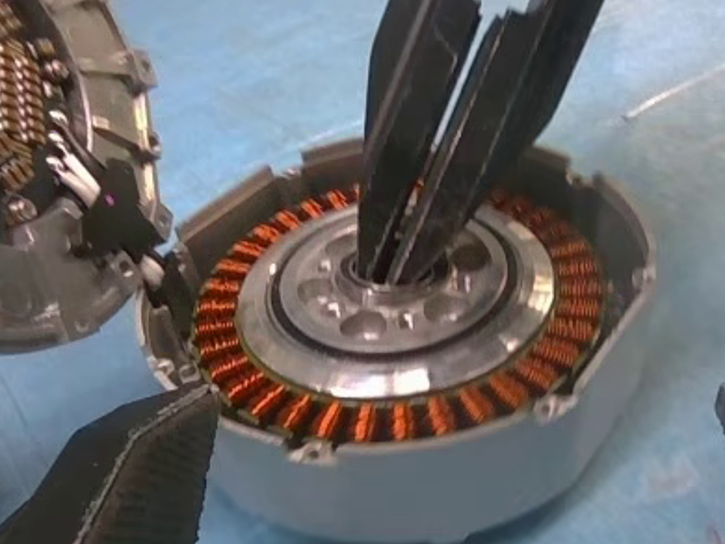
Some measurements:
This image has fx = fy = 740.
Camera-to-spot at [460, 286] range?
13.7 cm, roughly.

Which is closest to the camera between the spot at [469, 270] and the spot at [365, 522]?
It looks like the spot at [365, 522] is nearer.

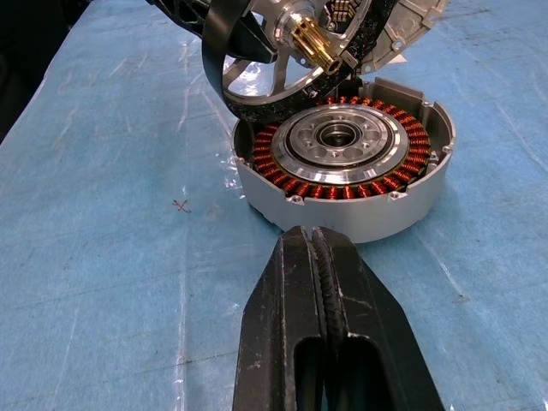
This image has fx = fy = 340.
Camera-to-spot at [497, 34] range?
27.1 cm, roughly.

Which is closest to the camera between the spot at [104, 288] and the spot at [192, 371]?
It looks like the spot at [192, 371] is nearer.

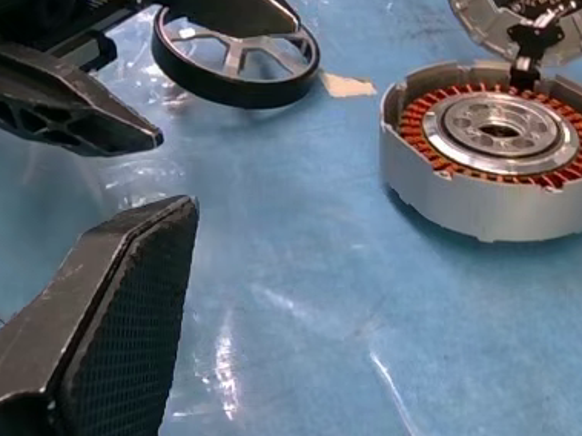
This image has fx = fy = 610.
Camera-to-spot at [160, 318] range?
8.8 cm, roughly.

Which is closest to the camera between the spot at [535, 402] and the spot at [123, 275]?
It looks like the spot at [123, 275] is nearer.

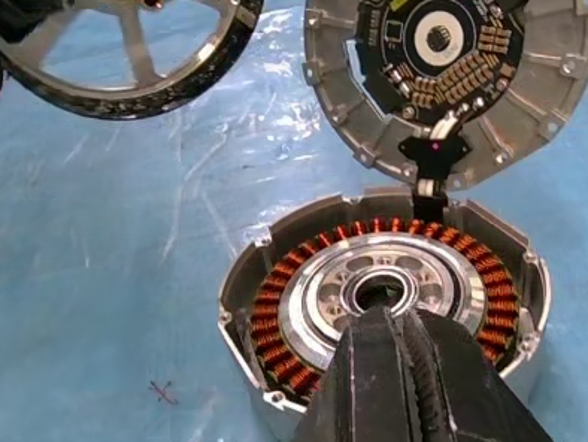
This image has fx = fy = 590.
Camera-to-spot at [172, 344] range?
21.7 cm, roughly.

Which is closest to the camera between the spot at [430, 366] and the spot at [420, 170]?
It looks like the spot at [430, 366] is nearer.

